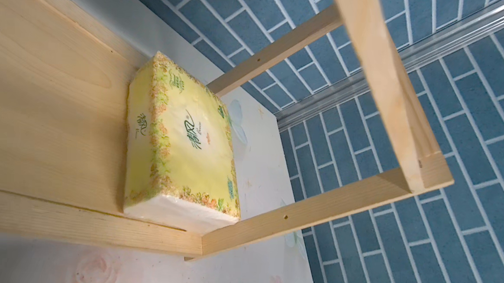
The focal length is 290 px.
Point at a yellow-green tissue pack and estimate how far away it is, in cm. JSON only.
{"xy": [179, 189], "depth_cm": 19.8}
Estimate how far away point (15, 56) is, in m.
0.187
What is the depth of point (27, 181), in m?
0.167
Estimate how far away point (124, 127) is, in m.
0.240
